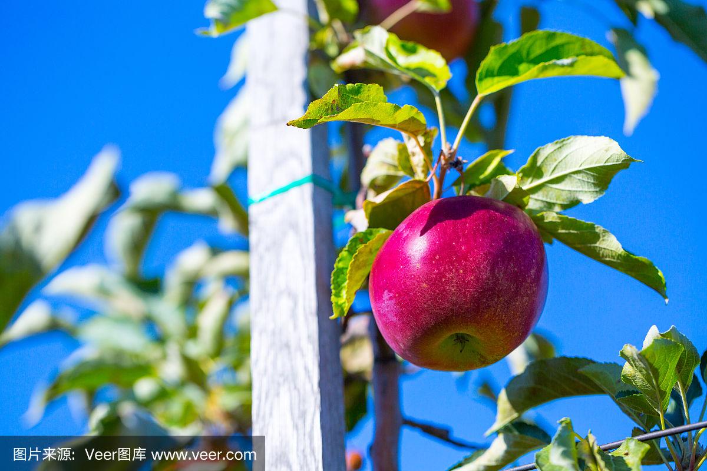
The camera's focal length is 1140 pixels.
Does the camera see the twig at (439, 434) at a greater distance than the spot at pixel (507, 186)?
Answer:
yes
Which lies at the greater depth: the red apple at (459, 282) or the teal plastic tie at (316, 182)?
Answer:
The teal plastic tie sits farther back.
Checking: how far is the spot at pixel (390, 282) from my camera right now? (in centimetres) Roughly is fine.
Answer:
The camera is 51 centimetres from the spot at pixel (390, 282).
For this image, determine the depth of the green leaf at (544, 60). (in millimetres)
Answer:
The camera is 531 millimetres from the green leaf at (544, 60).
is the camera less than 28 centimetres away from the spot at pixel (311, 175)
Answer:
no
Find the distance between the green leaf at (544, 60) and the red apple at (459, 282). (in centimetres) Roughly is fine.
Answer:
Around 12 centimetres.
